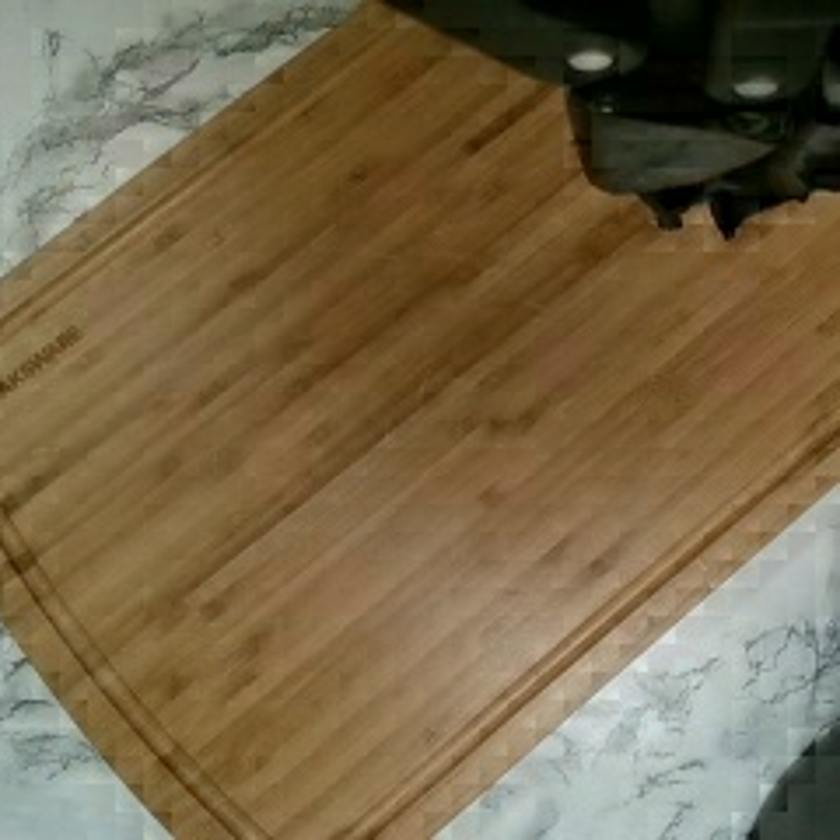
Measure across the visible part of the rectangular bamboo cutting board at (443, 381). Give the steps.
True size ≈ 29.2 cm
Edge pixels: (218, 119), (658, 632)
Apparent size = √((658 − 218)² + (632 − 119)²) = 676 px
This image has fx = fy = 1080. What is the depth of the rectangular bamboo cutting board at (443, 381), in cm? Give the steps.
Distance = focal length × true size / apparent size = 1080 × 29.2 / 676 = 46.7 cm
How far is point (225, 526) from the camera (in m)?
0.447
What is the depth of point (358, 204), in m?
0.470
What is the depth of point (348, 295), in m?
0.463
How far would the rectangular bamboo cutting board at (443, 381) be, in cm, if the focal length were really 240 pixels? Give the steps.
Distance = focal length × true size / apparent size = 240 × 29.2 / 676 = 10.4 cm
